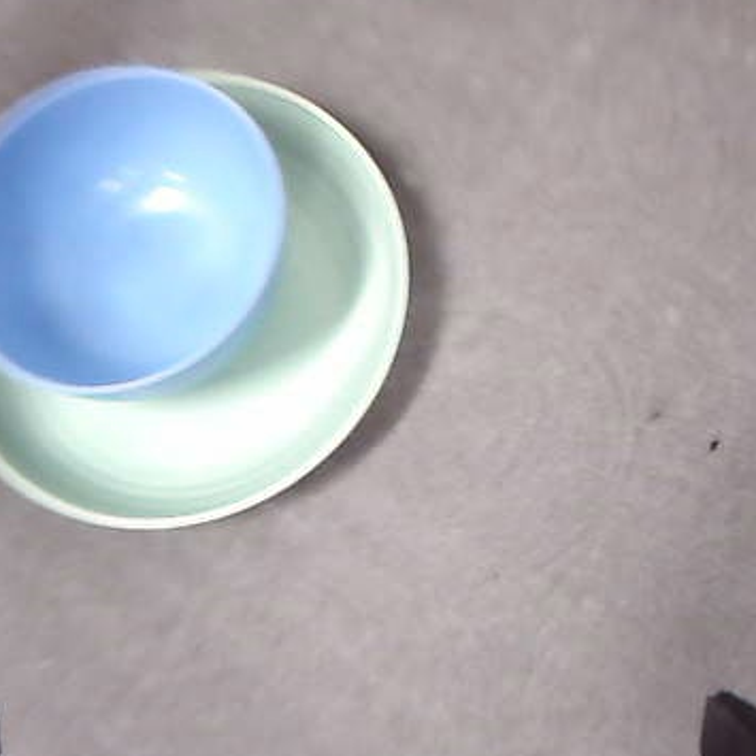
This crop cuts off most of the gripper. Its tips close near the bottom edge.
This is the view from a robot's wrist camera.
- the bowl at (113, 224) target offset from fingertips (cm; count right and down and forward as positive): -10, -3, 33
